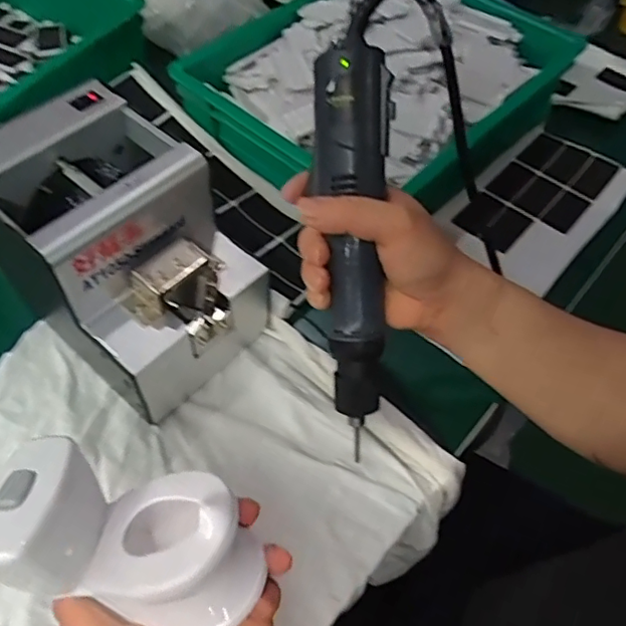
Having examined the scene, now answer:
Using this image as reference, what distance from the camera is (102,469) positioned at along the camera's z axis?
1.289ft

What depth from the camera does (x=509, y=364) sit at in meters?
0.371

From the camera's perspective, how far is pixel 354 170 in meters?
0.347

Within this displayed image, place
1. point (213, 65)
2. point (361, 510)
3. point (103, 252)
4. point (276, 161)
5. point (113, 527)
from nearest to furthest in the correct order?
point (113, 527) < point (103, 252) < point (361, 510) < point (276, 161) < point (213, 65)

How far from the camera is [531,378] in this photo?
1.208 feet

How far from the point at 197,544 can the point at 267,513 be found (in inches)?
5.67

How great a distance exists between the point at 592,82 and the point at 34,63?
0.621 m

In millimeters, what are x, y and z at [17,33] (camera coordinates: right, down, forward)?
(-324, -305, 626)

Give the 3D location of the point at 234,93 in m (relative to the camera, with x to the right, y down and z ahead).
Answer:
(-0.076, -0.210, 0.555)

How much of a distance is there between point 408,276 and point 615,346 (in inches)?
5.95

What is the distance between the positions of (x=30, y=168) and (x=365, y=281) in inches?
9.22

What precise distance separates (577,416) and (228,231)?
32.4 cm

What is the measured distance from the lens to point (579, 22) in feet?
6.772

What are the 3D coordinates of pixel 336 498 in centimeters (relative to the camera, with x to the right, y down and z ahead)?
(1.6, 13.1, 39.4)

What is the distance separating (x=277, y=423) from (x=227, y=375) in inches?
2.21

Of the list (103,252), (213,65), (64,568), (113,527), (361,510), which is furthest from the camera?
(213,65)

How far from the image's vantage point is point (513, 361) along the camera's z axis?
14.50 inches

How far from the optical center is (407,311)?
37.2cm

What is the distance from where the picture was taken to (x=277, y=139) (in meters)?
0.487

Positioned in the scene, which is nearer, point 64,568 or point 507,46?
point 64,568

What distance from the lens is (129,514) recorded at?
26.9cm

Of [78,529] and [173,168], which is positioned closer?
[78,529]

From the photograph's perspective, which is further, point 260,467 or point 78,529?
point 260,467
